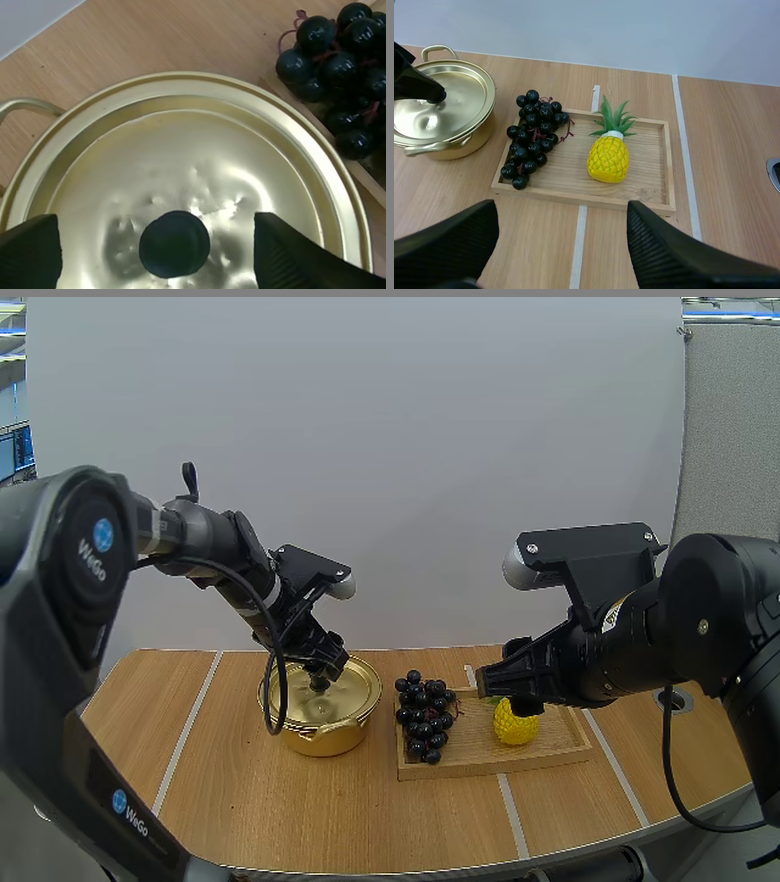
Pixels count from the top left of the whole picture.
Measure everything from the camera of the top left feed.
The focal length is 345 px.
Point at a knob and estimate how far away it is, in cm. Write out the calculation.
Location: (173, 242)
Edge pixels: (168, 212), (179, 276)
Apparent size = sqrt((179 - 168)**2 + (276 - 212)**2) = 65 px
Actual size ~ 2.4 cm
Depth = focal length * actual size / apparent size = 345 * 2.4 / 65 = 12.7 cm
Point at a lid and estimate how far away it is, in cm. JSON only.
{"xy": [195, 162], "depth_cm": 16.4}
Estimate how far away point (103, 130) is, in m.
0.172
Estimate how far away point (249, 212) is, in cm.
15.6
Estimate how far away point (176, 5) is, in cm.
27.0
